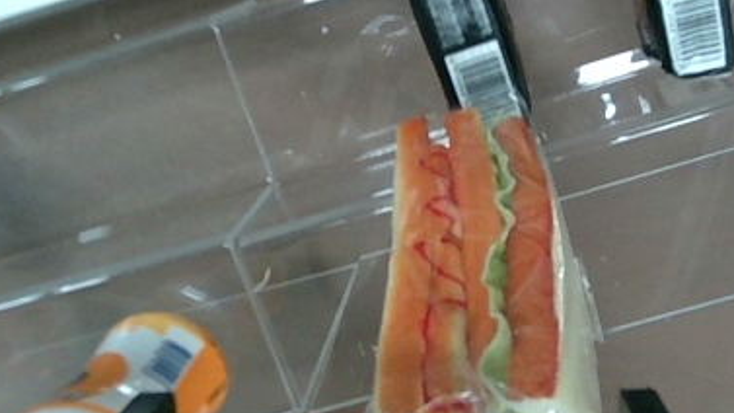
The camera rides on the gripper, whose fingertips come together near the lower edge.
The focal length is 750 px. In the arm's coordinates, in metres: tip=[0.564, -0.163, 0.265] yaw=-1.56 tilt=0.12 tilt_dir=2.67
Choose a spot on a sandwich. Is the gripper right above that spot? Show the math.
Sandwich: pixel (476, 285)
Spot straight below the gripper: (424, 306)
Error right in the image: about 0.013 m
Error up in the image: about 0.004 m
Image right, in the arm's axes = (cos(yaw), sin(yaw)) = (cos(-1.56), sin(-1.56)) = (0.011, -1.000)
Image up, in the arm's axes = (-sin(yaw), cos(yaw)) = (1.000, 0.011)
Move = error right * image right + error up * image up = 0.013 * (0.011, -1.000) + 0.004 * (1.000, 0.011) = (0.004, -0.013) m
Goal = tip + move = (0.564, -0.163) + (0.004, -0.013) = (0.568, -0.176) m
Length of the move = sqrt(0.004^2 + (-0.013)^2) = 0.014 m
Lined up (within 0.02 m)? 0.014 < 0.02, so yes
